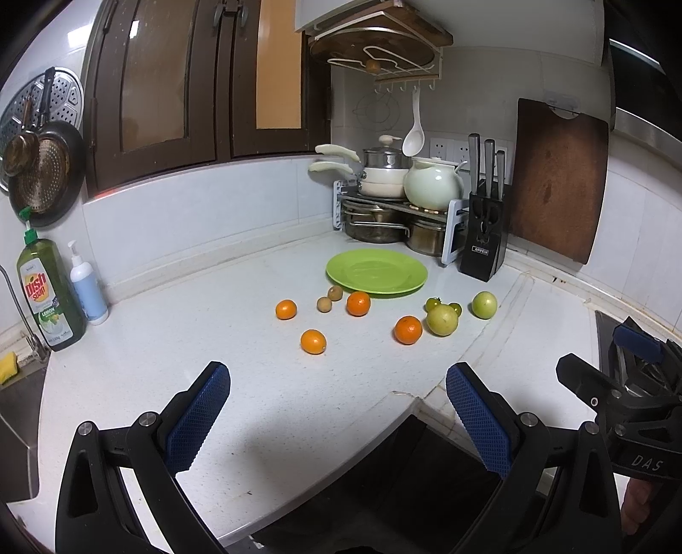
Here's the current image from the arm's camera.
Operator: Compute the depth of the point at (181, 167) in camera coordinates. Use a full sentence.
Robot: From where the picture was taken, the point at (181, 167) is about 531 mm away.
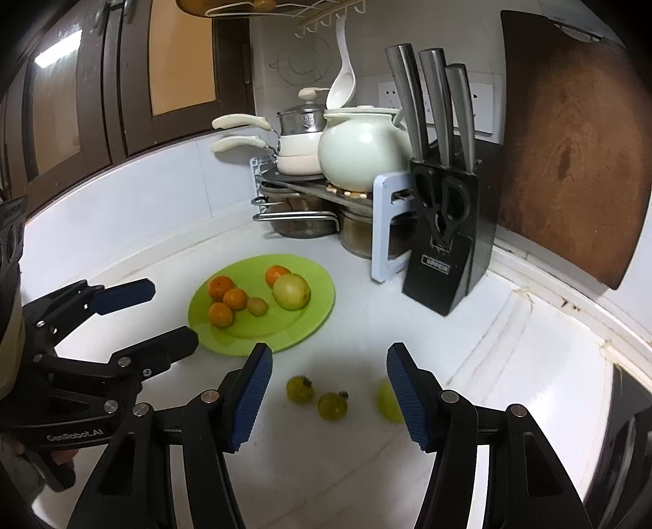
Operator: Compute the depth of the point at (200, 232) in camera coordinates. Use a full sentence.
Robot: From where the picture was taken, the point at (200, 232) is about 549 mm away.
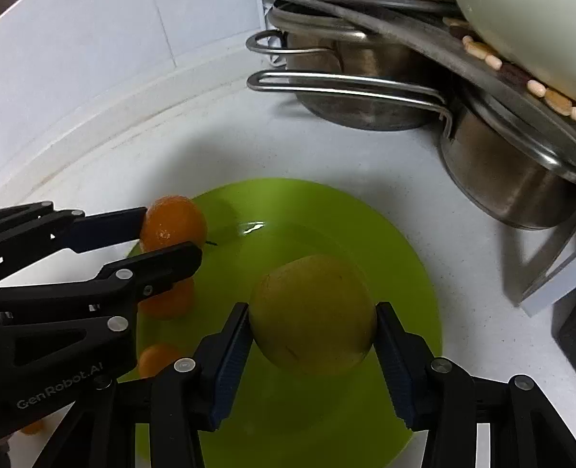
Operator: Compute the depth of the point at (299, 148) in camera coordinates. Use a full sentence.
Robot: From where the picture was taken, the point at (299, 148) is about 268 mm away.
